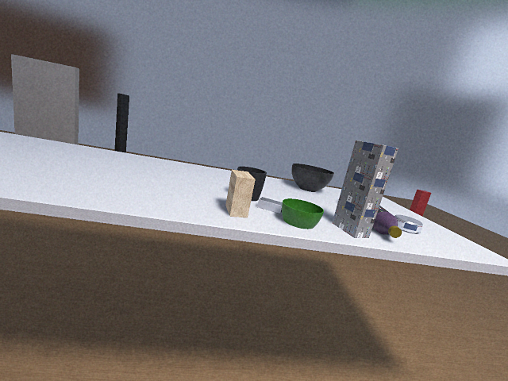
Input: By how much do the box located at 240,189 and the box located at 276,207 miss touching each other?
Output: ~5 centimeters.
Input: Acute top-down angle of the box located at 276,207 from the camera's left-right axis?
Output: ~18 degrees.
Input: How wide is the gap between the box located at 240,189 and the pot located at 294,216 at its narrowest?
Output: ~9 centimeters.
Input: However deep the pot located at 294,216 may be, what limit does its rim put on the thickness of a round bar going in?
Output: ~11 centimeters.
